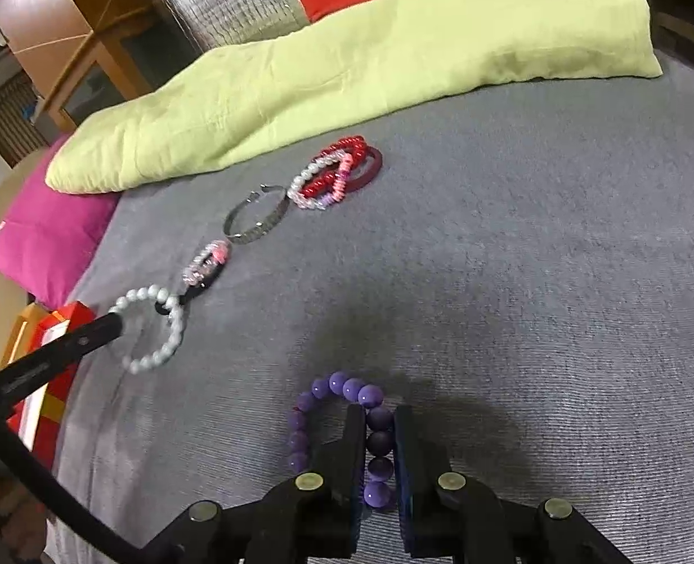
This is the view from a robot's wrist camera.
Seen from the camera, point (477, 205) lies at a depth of 7.1 inches.
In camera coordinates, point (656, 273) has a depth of 4.4 inches.
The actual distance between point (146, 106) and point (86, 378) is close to 16.0 inches.
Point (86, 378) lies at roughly 10.6 inches from the camera.
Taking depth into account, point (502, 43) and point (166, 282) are 14.5 inches apart.
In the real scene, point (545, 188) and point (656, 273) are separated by 3.2 inches, point to point.
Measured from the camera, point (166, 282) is 11.3 inches away.
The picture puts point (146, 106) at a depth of 16.8 inches.
